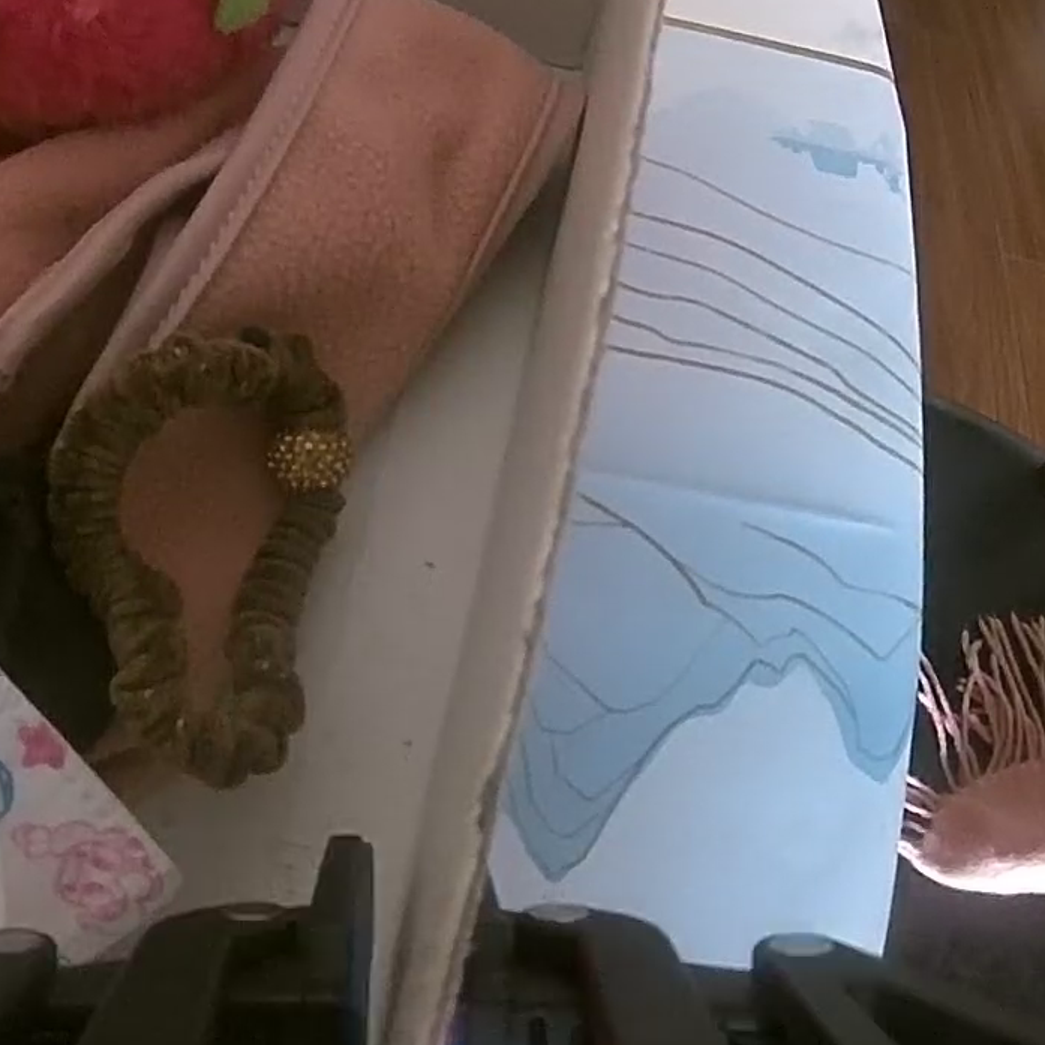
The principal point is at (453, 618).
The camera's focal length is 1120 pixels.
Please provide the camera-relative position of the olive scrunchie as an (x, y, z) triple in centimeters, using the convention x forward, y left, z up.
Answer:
17.7, 3.0, -2.3
